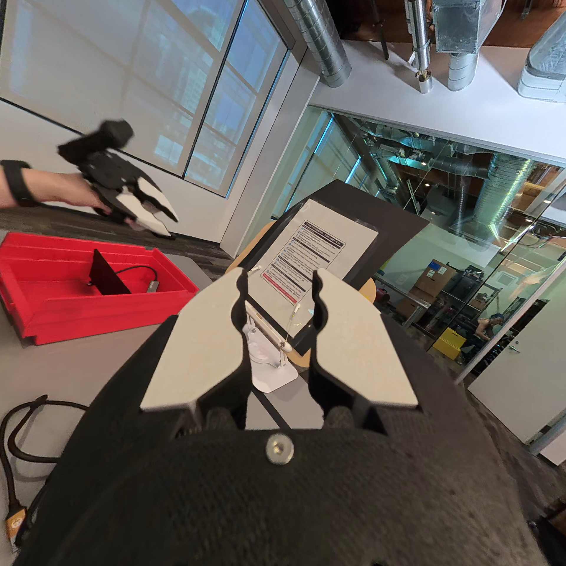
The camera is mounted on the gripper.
> How far is the spot at <167, 134> from me, looking through this camera?
266.7 cm
> Does the spot at <519, 123> appear deeper in the image than the spot at <335, 209>?
yes
> Is the spot at <141, 180> more in the foreground than the spot at <127, 143>?
no
> please estimate depth for the spot at <72, 71>
197.5 cm
> Give the depth of the spot at <209, 295> relative to the camera.
10.3 cm
> Determine the distance from the spot at <519, 123> to the spot at <167, 134>.
338.6 cm
> What is the true 3D distance from the spot at <209, 295> to the spot at <335, 209>?
50.5 cm
